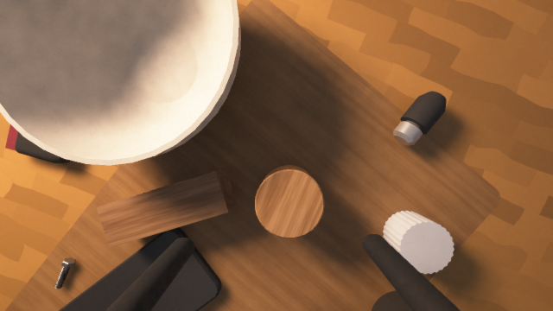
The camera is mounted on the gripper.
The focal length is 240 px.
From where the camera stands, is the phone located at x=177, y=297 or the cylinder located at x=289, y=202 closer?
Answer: The cylinder
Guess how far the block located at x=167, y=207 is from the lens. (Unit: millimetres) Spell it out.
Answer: One hundred seventy millimetres
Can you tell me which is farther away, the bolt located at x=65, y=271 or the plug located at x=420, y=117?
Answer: The bolt
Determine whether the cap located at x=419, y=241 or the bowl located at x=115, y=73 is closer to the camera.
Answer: The cap
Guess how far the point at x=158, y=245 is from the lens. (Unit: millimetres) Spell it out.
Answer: One hundred ninety-one millimetres
